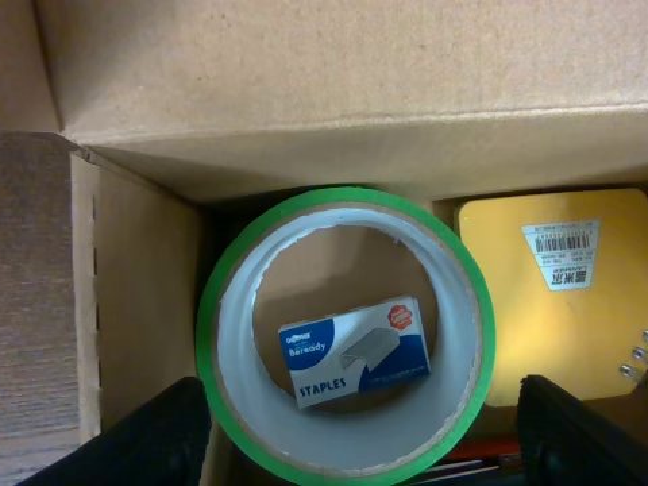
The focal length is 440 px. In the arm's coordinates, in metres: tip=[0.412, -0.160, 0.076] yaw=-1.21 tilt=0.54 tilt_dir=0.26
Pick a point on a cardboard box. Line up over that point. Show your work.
Cardboard box: pixel (440, 100)
Where the gripper would land: (354, 349)
Gap right in the picture ≈ 0.014 m
Gap up in the picture ≈ 0.061 m
Picture right, in the arm's axes = (cos(yaw), sin(yaw)) = (cos(-1.21), sin(-1.21)) = (0.353, -0.936)
Picture up, in the arm's axes = (-sin(yaw), cos(yaw)) = (0.936, 0.353)
Move = gap right × picture right + gap up × picture up = 0.014 × (0.353, -0.936) + 0.061 × (0.936, 0.353) = (0.062, 0.008) m
Target = tip + move = (0.412, -0.160) + (0.062, 0.008) = (0.474, -0.152) m
Distance to move = √(0.062² + 0.008²) = 0.063 m
Lined up to begin with (within 0.02 m)? 0.063 ≥ 0.02, so no
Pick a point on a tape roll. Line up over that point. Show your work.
Tape roll: pixel (369, 447)
Where the gripper would land: (354, 349)
Gap right in the picture ≈ 0.005 m
Gap up in the picture ≈ -0.027 m
Picture right, in the arm's axes = (cos(yaw), sin(yaw)) = (cos(-1.21), sin(-1.21)) = (0.353, -0.936)
Picture up, in the arm's axes = (-sin(yaw), cos(yaw)) = (0.936, 0.353)
Move = gap right × picture right + gap up × picture up = 0.005 × (0.353, -0.936) + (-0.027) × (0.936, 0.353) = (-0.024, -0.014) m
Target = tip + move = (0.412, -0.160) + (-0.024, -0.014) = (0.388, -0.174) m
Distance to move = √((-0.024)² + (-0.014)²) = 0.028 m
Lined up to begin with (within 0.02 m)? 0.028 ≥ 0.02, so no
